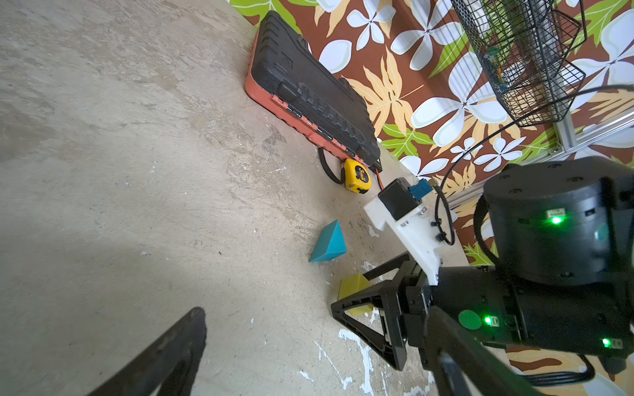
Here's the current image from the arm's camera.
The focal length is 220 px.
Say the depth of the tape measure at column 357, row 175. (Unit: inches) Leave out the unit.
15.5
Say the depth of the point at column 576, row 210. (Unit: inches) Leave out the unit.
4.7
Say the depth of the point at column 106, row 109. (Unit: inches) Leave out the unit.
7.2
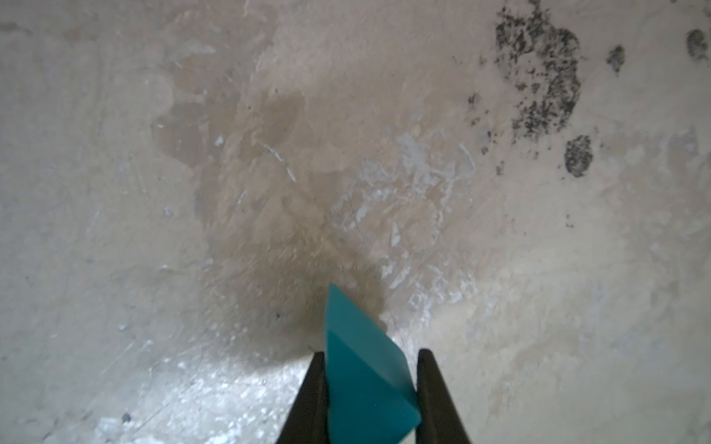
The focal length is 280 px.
Say the depth of the teal triangular wedge at column 356, row 337. (Unit: inches) Leave out the unit.
3.5
Say the depth of the point at column 278, row 29. (Unit: inches) Leave out the unit.
3.8
Say the depth of the point at column 91, row 325. (Unit: inches) Leave out the unit.
3.8
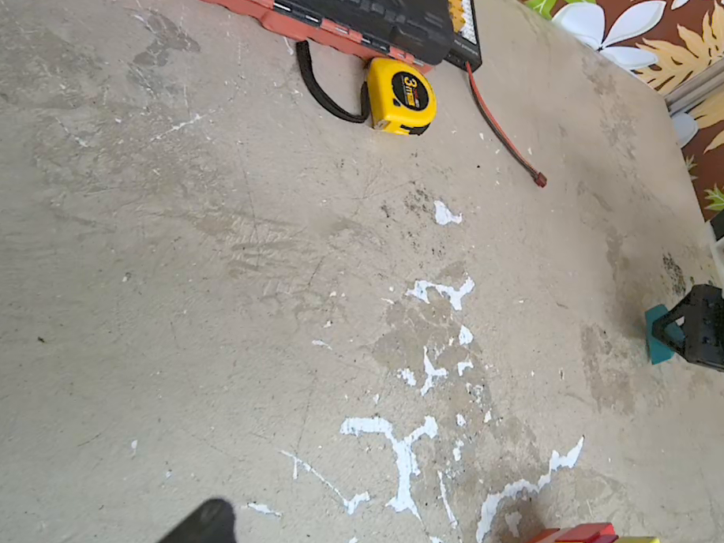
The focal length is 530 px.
Say the depth of the point at column 466, row 175. (Unit: inches) Leave out the unit.
18.6
Say the depth of the point at column 98, row 485. (Unit: inches) Leave out the unit.
11.0
Say the depth of the point at column 51, row 350. (Unit: inches) Leave out the unit.
11.4
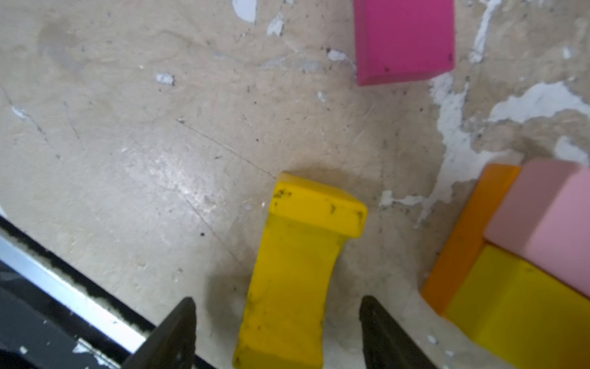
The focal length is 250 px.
Say the depth of the tower at column 534, row 257. (Unit: inches) Leave out the unit.
3.1
Say the depth of the yellow block at column 534, row 314. (Unit: inches) Leave out the unit.
3.2
Say the depth of the point at column 74, row 210. (Unit: inches) Leave out the unit.
3.8
